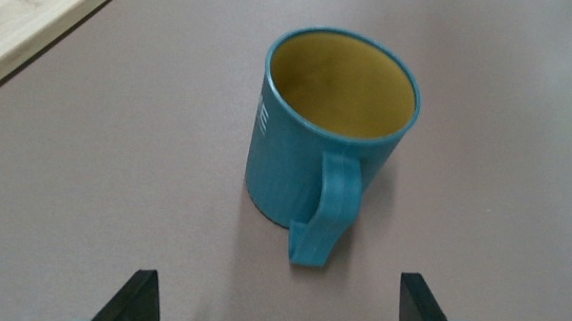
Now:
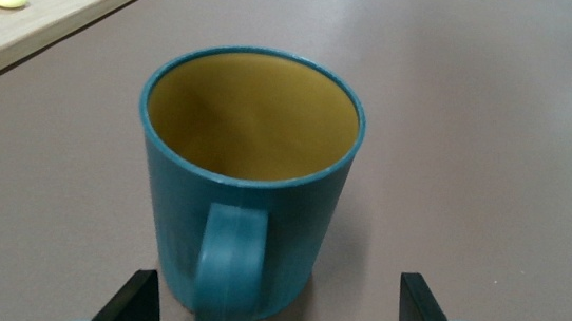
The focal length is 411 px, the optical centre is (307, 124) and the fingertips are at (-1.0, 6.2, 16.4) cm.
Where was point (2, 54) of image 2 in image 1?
[84, 5]
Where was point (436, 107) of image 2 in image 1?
[447, 62]
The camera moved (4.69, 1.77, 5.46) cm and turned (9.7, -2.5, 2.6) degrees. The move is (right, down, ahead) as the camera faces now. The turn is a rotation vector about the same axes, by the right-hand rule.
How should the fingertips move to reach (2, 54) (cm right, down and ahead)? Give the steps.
In image 1: (84, 5)
Lens distortion: small
Without the rotation = (84, 5) rotated by (-9.7, 2.5, -2.6) degrees = (110, 88)
Disparity in x = 110 - 2 = 108 px
Pixels from centre = 110 - 307 = -197 px
Depth = (focal length * move right - pixels from centre * move ahead) / disparity = (411 * 4.69 - (-197) * 5.46) / 108 = (1927.59 - (-1075.62)) / 108 = 3003.21 / 108 = 27.8 cm
Right of the camera ~ -20.9 cm
Down from the camera ~ -4.9 cm
From the fingertips = (right, down, depth) - fingertips = (-20.9, -4.9, 27.8) - (-1.0, 6.2, 16.4) = (-19.9, -11.1, 11.4) cm
If I closed now, would that point be between the fingertips? no
